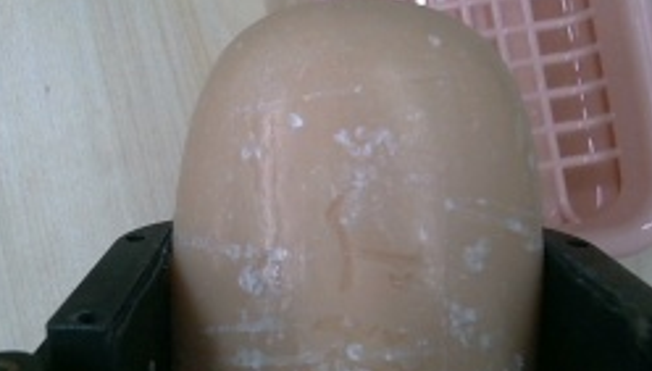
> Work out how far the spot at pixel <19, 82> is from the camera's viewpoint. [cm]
Approx. 17.1 cm
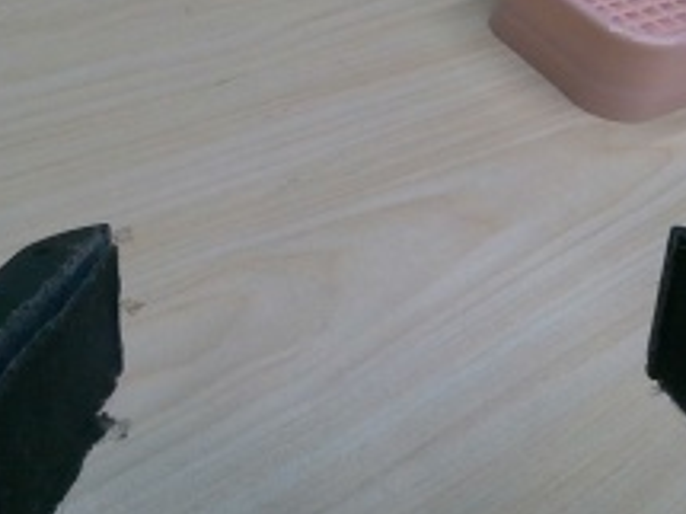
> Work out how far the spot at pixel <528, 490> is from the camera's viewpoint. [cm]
Approx. 17.0 cm
